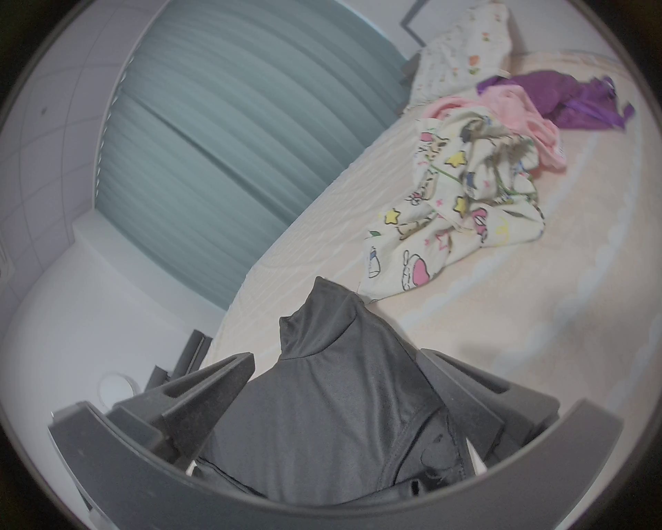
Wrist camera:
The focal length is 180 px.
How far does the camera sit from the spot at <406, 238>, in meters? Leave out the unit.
0.190
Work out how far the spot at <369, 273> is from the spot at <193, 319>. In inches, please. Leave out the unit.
102.0
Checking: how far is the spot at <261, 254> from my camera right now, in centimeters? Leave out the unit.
174.1
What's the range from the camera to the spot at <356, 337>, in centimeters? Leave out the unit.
18.8
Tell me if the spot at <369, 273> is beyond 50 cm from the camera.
nope
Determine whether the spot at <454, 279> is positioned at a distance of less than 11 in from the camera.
yep
